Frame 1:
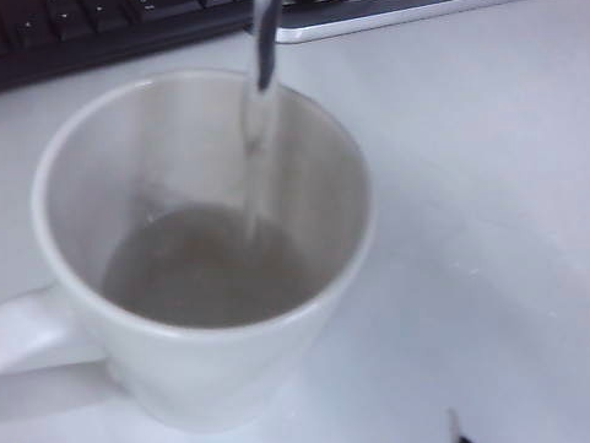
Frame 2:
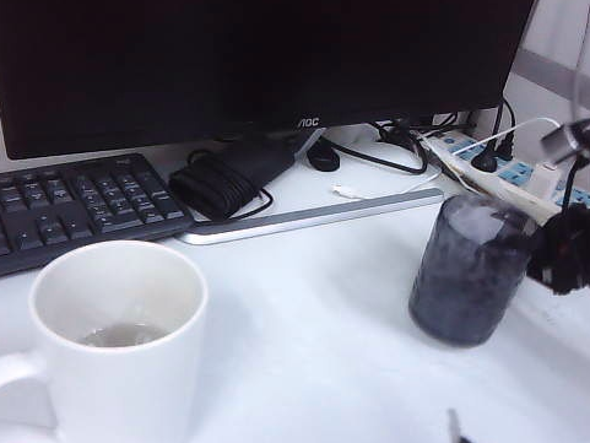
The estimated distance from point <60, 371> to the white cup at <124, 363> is 1.3 inches.
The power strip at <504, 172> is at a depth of 30.7 inches.
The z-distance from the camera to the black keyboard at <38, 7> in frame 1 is 12.0 inches.
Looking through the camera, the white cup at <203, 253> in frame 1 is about 8.7 inches away.
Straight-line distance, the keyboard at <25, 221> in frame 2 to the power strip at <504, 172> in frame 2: 24.0 inches.
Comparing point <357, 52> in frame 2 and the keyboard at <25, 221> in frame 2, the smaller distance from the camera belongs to the keyboard at <25, 221> in frame 2.
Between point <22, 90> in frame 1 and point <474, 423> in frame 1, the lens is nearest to point <474, 423> in frame 1.
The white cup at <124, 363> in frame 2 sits 9.8 inches from the camera.
